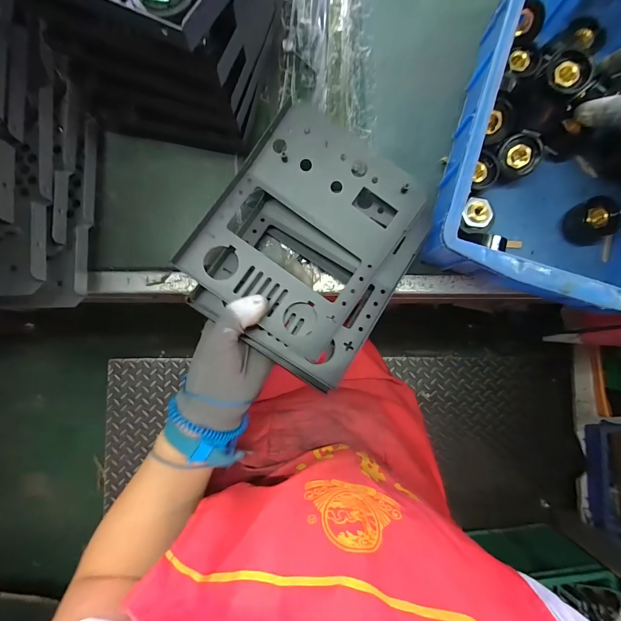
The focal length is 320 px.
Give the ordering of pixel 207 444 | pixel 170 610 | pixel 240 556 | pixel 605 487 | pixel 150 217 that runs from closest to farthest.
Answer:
pixel 170 610, pixel 240 556, pixel 207 444, pixel 150 217, pixel 605 487

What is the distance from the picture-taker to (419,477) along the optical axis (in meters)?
0.376

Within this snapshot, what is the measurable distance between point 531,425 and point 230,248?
3.853 ft

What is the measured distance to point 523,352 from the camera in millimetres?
1021

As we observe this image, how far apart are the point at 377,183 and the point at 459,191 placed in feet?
0.246

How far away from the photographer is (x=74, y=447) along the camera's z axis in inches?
45.37

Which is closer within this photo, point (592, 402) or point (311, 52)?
point (311, 52)

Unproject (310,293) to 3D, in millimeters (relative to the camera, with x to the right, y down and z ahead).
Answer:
(0, -15, 286)

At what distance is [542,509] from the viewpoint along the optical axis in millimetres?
1018

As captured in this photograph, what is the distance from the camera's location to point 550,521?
1005mm

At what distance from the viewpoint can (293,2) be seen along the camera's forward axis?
1.107ft

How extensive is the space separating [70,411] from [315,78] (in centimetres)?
133.2

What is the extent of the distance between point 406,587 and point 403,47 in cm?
48.6

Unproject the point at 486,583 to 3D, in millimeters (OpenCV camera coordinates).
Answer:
(124, 192, 223)

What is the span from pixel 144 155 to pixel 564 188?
1.441 ft

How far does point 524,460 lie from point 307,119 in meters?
1.230

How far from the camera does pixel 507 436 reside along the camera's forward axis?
1.065 m

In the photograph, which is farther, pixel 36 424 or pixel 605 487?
pixel 36 424

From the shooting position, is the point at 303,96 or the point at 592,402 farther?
the point at 592,402

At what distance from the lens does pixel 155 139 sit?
333 millimetres

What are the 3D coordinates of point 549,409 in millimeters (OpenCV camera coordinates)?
(760, 314, 1009)

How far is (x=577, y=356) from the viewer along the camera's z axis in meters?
1.004

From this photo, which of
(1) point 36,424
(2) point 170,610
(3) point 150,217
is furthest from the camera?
(1) point 36,424
